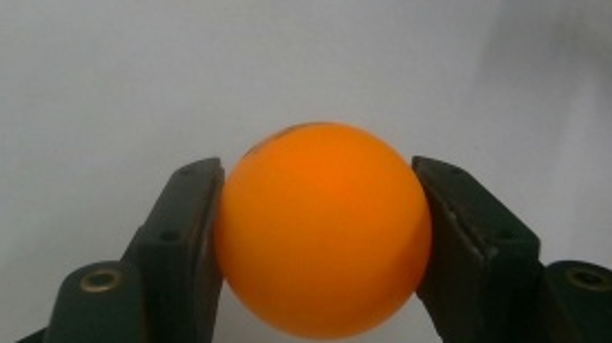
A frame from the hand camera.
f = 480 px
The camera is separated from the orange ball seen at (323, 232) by 3 inches.
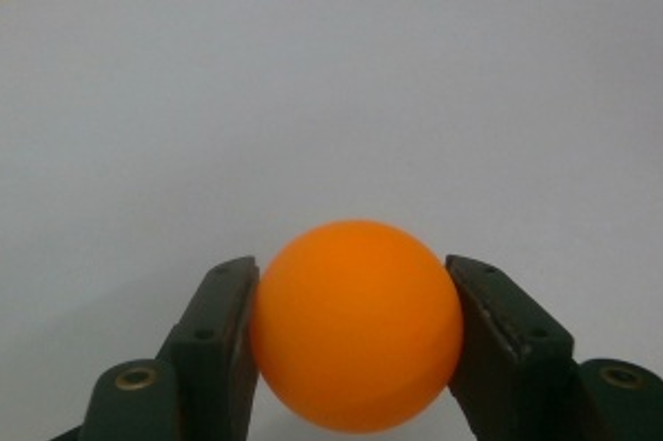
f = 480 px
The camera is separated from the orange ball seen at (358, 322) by 3 inches.
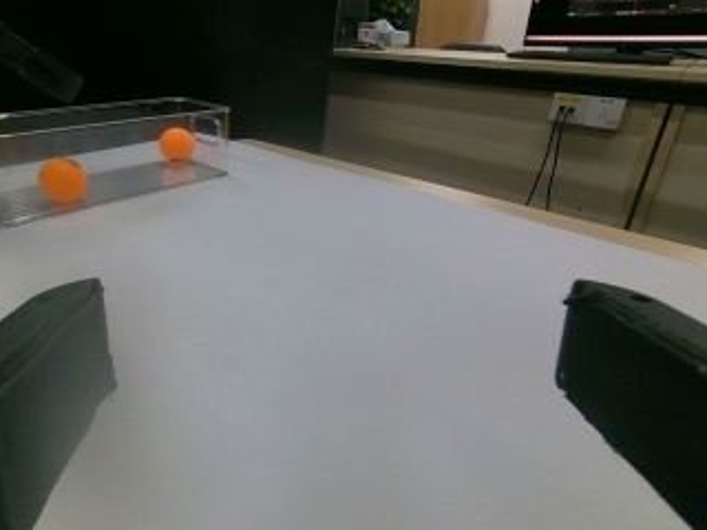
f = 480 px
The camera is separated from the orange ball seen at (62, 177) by 16 inches.
